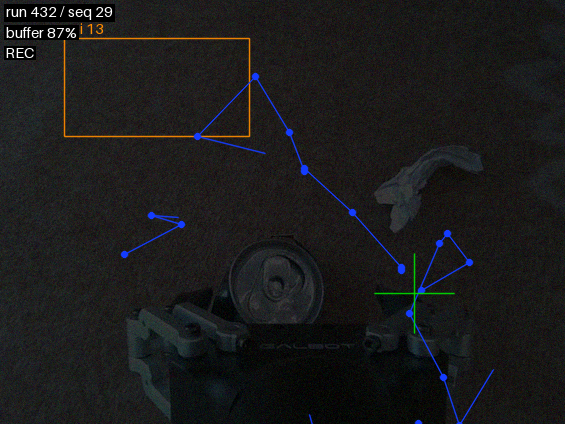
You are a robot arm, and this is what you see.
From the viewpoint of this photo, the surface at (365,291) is 22.5 cm away.
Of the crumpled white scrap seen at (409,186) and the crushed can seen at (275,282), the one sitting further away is the crumpled white scrap.
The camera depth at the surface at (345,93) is 27.9 cm.
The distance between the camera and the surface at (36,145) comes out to 28.2 cm.
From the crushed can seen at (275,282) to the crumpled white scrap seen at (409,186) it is 11.4 cm.
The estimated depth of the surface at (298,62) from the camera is 29.3 cm.
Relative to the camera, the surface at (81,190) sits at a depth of 26.4 cm.
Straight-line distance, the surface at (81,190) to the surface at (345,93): 22.2 cm.
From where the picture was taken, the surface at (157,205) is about 25.6 cm away.
